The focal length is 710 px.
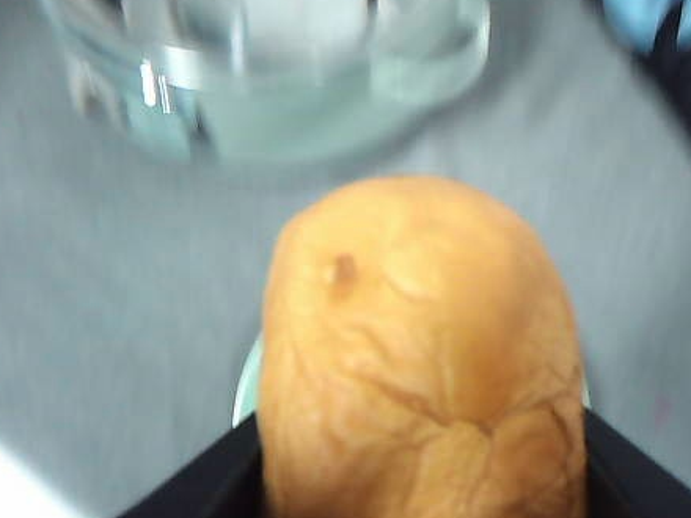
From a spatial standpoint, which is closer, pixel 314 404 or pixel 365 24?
pixel 314 404

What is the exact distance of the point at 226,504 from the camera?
9.2cm

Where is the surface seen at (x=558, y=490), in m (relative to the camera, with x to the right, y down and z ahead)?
(0.028, 0.030, 0.091)

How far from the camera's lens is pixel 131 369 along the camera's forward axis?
0.441 metres

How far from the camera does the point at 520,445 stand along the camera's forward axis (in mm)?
88

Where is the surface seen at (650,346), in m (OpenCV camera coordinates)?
(0.192, 0.055, 0.431)

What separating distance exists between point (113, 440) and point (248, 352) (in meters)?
0.089

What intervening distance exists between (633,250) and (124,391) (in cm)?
32.9

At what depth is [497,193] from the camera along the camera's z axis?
466 millimetres

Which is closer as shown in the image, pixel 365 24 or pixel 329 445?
pixel 329 445

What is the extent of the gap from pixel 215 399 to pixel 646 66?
1.190 ft

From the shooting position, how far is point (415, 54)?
371mm

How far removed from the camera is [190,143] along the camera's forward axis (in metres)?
0.403

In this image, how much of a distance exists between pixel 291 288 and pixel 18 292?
0.405m

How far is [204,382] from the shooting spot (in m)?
0.437

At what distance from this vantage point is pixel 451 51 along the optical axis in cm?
38.1

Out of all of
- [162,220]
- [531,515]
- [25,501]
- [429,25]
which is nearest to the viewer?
[531,515]

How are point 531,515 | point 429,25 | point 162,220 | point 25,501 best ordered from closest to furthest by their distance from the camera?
1. point 531,515
2. point 429,25
3. point 25,501
4. point 162,220

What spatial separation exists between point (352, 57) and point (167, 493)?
29.0cm

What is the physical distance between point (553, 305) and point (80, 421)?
0.389m

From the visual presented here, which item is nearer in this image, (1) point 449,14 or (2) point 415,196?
(2) point 415,196

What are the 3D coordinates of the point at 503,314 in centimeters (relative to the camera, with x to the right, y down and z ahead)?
(2.1, 0.7, 9.3)

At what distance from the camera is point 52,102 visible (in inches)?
19.62
